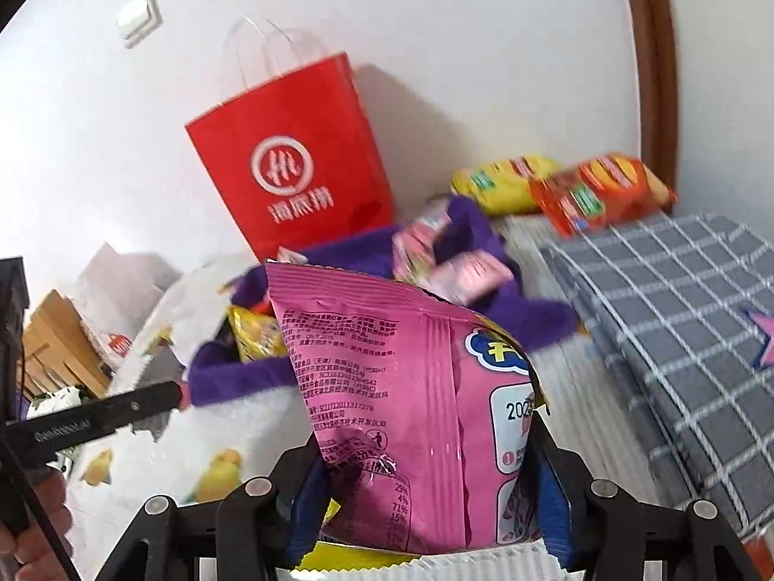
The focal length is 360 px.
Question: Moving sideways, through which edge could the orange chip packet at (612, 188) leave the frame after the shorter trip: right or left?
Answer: Right

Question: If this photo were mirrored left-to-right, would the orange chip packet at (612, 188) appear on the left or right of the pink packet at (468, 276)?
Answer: Left

